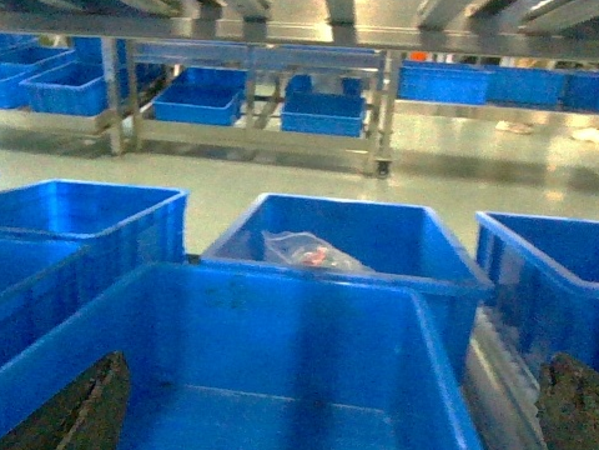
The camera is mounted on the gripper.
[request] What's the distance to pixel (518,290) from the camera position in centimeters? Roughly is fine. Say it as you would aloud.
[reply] eighty centimetres
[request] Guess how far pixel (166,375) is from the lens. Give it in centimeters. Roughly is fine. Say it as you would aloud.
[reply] sixty centimetres
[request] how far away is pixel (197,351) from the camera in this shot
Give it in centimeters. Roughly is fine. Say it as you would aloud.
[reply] sixty centimetres
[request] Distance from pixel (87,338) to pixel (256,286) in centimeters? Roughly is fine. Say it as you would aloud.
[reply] twenty centimetres
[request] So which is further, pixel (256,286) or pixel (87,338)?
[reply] pixel (256,286)
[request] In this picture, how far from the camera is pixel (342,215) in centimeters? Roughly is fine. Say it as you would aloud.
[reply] one hundred one centimetres
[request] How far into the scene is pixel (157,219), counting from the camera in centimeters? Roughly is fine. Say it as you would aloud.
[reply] eighty-eight centimetres
